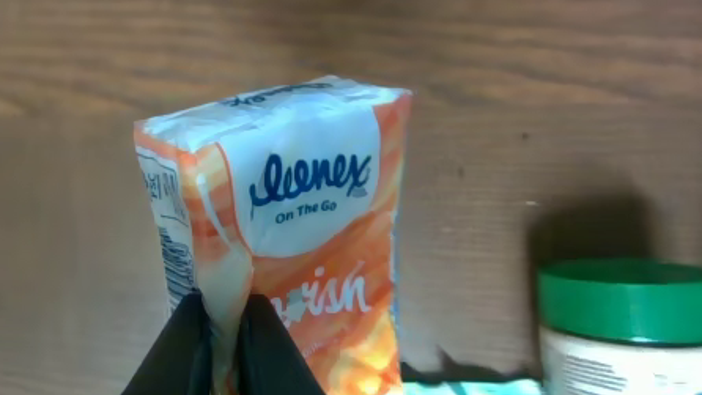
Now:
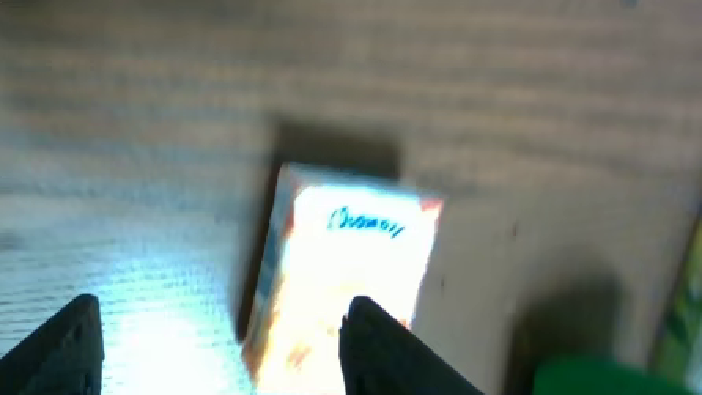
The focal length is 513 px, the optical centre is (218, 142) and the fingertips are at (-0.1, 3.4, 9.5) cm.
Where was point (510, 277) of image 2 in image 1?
[525, 179]
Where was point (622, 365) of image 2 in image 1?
[664, 264]
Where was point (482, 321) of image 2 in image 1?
[500, 212]
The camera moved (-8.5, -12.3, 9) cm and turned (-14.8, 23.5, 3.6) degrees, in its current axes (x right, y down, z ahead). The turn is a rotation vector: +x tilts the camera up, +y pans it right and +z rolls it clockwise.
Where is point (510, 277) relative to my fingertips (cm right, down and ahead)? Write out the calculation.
Same point in image 1: (525, 179)
Lens distortion: small
Without the rotation = (525, 179) rotated by (14.8, -23.5, -3.6) degrees = (284, 37)
Disparity in y = 37 - 277 = -240 px
Pixels from centre = 37 - 142 = -105 px
Depth = (focal length · move down - pixels from centre · move ahead) / disparity = (513 · (-12.3) - (-105) · 9) / (-240) = (-6309.9 - (-945)) / (-240) = -5364.9 / (-240) = 22.4 cm
Right of the camera = (x - centre x) · depth / focal length = (510 - 218) · 22.4 / 513 = 12.8 cm
Down from the camera = (y - centre y) · depth / focal length = (277 - 142) · 22.4 / 513 = 5.9 cm
From the fingertips = (right, down, depth) - fingertips = (12.8, 5.9, 22.4) - (-0.1, 3.4, 9.5) = (12.9, 2.5, 12.9) cm
Between the fingers? no
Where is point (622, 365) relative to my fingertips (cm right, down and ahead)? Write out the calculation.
Same point in image 1: (664, 264)
Lens distortion: small
Without the rotation = (664, 264) rotated by (14.8, -23.5, -3.6) degrees = (376, 101)
Disparity in y = 101 - 365 = -264 px
Pixels from centre = 101 - 142 = -41 px
Depth = (focal length · move down - pixels from centre · move ahead) / disparity = (513 · (-12.3) - (-41) · 9) / (-264) = (-6309.9 - (-369)) / (-264) = -5940.9 / (-264) = 22.5 cm
Right of the camera ≈ 18.0 cm
Down from the camera ≈ 9.9 cm
From the fingertips = (right, down, depth) - fingertips = (18.0, 9.9, 22.5) - (-0.1, 3.4, 9.5) = (18.1, 6.5, 13.0) cm
Between the fingers? no
